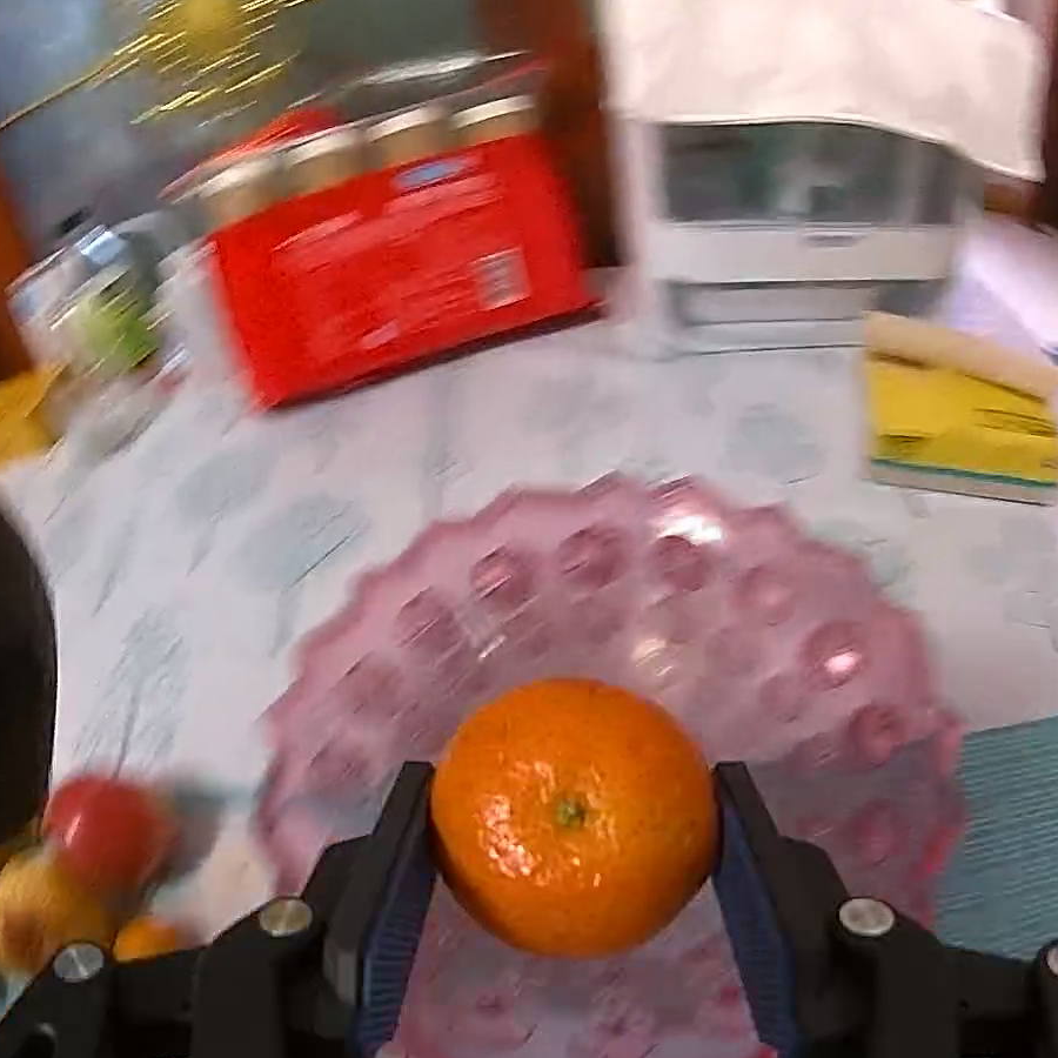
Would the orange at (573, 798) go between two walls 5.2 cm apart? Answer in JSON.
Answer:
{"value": true}
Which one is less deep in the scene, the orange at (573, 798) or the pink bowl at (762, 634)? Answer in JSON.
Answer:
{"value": "orange"}
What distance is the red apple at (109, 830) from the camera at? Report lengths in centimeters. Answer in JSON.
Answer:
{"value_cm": 26.6}
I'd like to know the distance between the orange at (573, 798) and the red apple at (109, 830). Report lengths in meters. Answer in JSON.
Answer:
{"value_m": 0.285}
